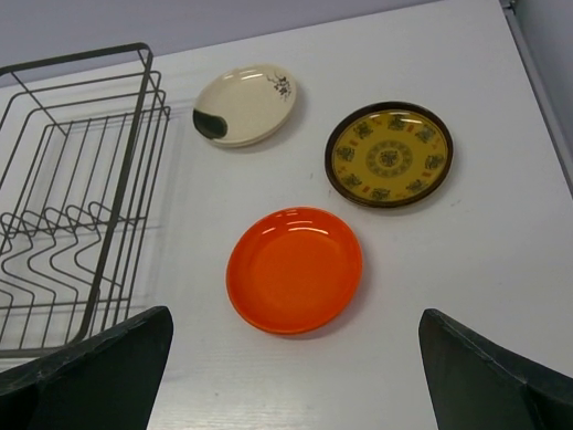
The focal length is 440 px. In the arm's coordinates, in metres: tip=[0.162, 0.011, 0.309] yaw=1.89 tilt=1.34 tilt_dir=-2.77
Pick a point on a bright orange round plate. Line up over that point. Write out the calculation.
Bright orange round plate: pixel (294, 270)
Going straight down, the gripper lands at: (369, 421)
Error right in the picture ≈ -0.076 m
Error up in the picture ≈ 0.161 m
Picture right, in the arm's axes = (cos(yaw), sin(yaw)) = (cos(1.89), sin(1.89)) = (-0.314, 0.949)
Picture up, in the arm's axes = (-sin(yaw), cos(yaw)) = (-0.949, -0.314)
Move = error right × picture right + error up × picture up = -0.076 × (-0.314, 0.949) + 0.161 × (-0.949, -0.314) = (-0.129, -0.123) m
Target = tip + move = (0.162, 0.011) + (-0.129, -0.123) = (0.033, -0.112) m
Distance to move = √((-0.129)² + (-0.123)²) = 0.178 m
Lined up before moving (within 0.02 m)? 0.178 ≥ 0.02, so no
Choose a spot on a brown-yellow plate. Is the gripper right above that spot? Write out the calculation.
Brown-yellow plate: pixel (390, 151)
Going straight down, the gripper lands at: (369, 421)
Error right in the picture ≈ 0.042 m
Error up in the picture ≈ 0.311 m
Picture right, in the arm's axes = (cos(yaw), sin(yaw)) = (cos(1.89), sin(1.89)) = (-0.314, 0.949)
Picture up, in the arm's axes = (-sin(yaw), cos(yaw)) = (-0.949, -0.314)
Move = error right × picture right + error up × picture up = 0.042 × (-0.314, 0.949) + 0.311 × (-0.949, -0.314) = (-0.308, -0.058) m
Target = tip + move = (0.162, 0.011) + (-0.308, -0.058) = (-0.146, -0.047) m
Distance to move = √((-0.308)² + (-0.058)²) = 0.313 m
Lined up (within 0.02 m)? 0.313 ≥ 0.02, so no
